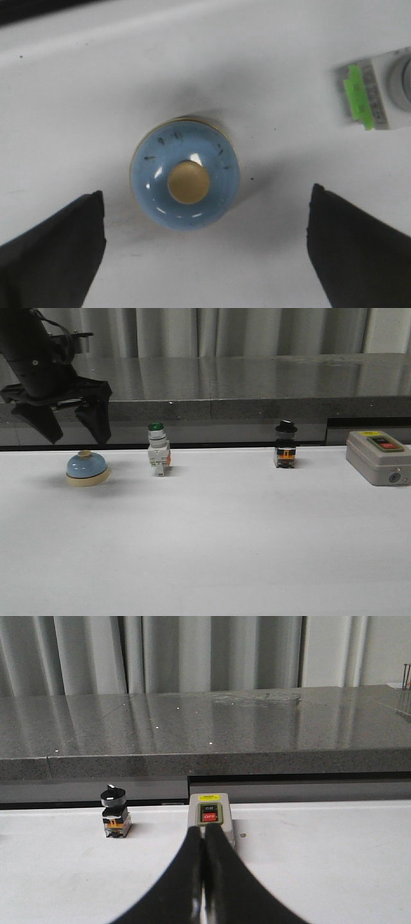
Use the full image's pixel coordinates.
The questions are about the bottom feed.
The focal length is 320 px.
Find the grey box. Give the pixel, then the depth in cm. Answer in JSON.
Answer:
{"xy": [211, 817], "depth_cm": 40.6}

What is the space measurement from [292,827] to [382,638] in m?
0.857

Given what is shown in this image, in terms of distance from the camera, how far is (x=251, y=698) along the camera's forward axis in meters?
0.931

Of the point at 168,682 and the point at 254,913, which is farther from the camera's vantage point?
the point at 168,682

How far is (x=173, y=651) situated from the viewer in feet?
3.592

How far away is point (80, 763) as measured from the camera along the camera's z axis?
0.510 meters

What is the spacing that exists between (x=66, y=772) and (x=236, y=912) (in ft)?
1.666

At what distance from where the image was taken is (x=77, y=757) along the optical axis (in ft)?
1.663

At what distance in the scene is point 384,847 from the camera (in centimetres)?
41.9

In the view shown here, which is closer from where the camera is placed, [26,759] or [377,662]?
[26,759]

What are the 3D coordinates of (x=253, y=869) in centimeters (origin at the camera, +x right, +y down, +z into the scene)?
(6.1, 13.2, 39.0)

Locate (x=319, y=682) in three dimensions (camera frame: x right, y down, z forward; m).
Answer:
(0.396, -0.276, 1.085)

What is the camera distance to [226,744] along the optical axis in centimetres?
54.0

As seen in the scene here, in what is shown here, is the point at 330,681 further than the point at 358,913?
Yes

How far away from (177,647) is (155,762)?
27.82 inches

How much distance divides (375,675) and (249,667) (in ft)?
1.354

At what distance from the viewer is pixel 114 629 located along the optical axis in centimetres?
101.9

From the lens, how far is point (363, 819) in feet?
1.577
